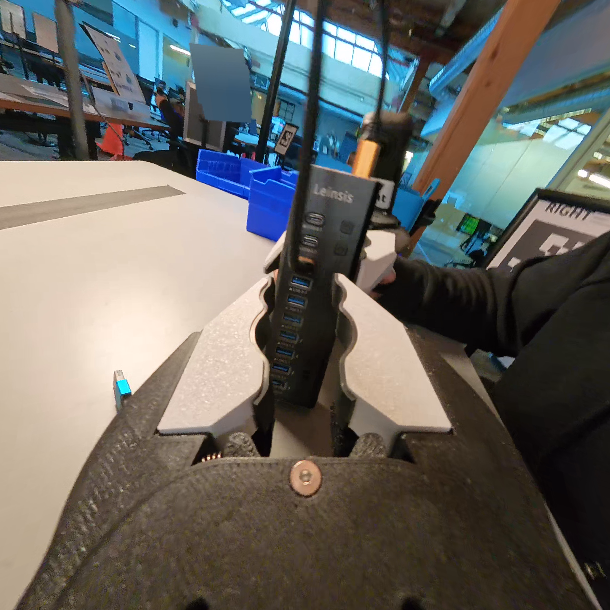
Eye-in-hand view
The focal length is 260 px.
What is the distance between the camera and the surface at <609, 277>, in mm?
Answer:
242 millimetres
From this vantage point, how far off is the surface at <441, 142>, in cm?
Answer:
143.6 centimetres
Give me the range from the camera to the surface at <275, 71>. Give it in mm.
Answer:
1228 millimetres
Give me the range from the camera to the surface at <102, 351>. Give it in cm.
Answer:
19.3 centimetres
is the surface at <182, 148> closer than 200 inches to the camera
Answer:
Yes
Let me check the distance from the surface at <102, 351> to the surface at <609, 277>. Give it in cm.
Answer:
44.7 centimetres
